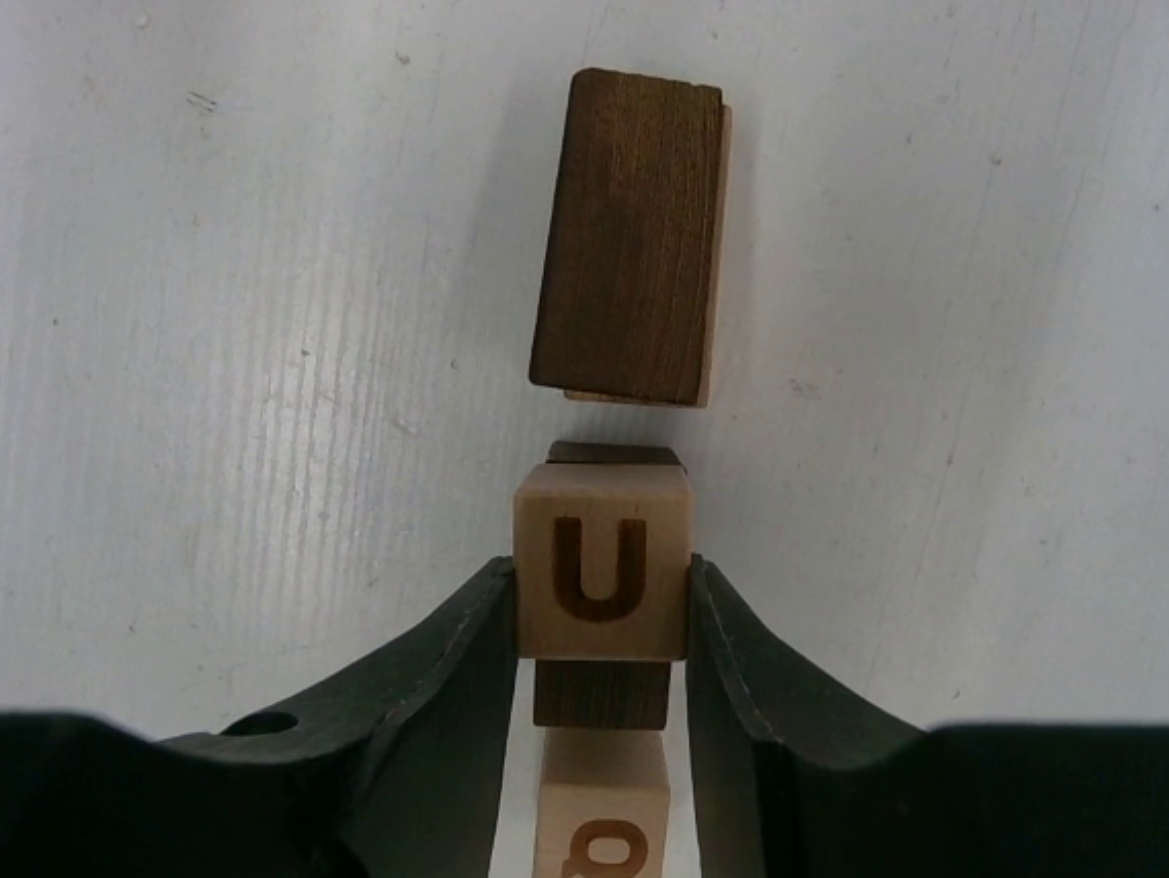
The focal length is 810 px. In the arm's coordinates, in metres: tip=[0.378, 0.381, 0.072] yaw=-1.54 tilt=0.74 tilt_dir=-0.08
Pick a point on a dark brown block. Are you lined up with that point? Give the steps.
Dark brown block: pixel (597, 696)
Going straight down, the gripper lands at: (604, 577)
Offset right in the image ≈ 0.000 m
Offset up in the image ≈ -0.033 m
Image right, in the arm's axes = (cos(yaw), sin(yaw)) = (cos(-1.54), sin(-1.54)) = (0.031, -1.000)
Image up, in the arm's axes = (-sin(yaw), cos(yaw)) = (1.000, 0.031)
Move = offset right × image right + offset up × image up = 0.000 × (0.031, -1.000) + (-0.033) × (1.000, 0.031) = (-0.033, -0.001) m
Goal = tip + move = (0.378, 0.381) + (-0.033, -0.001) = (0.345, 0.380) m
Length of the move = √((-0.033)² + (-0.001)²) = 0.033 m
Lined up (within 0.02 m)? 0.033 ≥ 0.02, so no
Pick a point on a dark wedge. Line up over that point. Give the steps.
Dark wedge: pixel (630, 236)
Going straight down, the gripper lands at: (604, 577)
Offset right in the image ≈ 0.005 m
Offset up in the image ≈ 0.062 m
Image right, in the arm's axes = (cos(yaw), sin(yaw)) = (cos(-1.54), sin(-1.54)) = (0.031, -1.000)
Image up, in the arm's axes = (-sin(yaw), cos(yaw)) = (1.000, 0.031)
Move = offset right × image right + offset up × image up = 0.005 × (0.031, -1.000) + 0.062 × (1.000, 0.031) = (0.062, -0.003) m
Goal = tip + move = (0.378, 0.381) + (0.062, -0.003) = (0.440, 0.378) m
Length of the move = √(0.062² + (-0.003)²) = 0.062 m
Lined up before the move (within 0.02 m)? 0.062 ≥ 0.02, so no
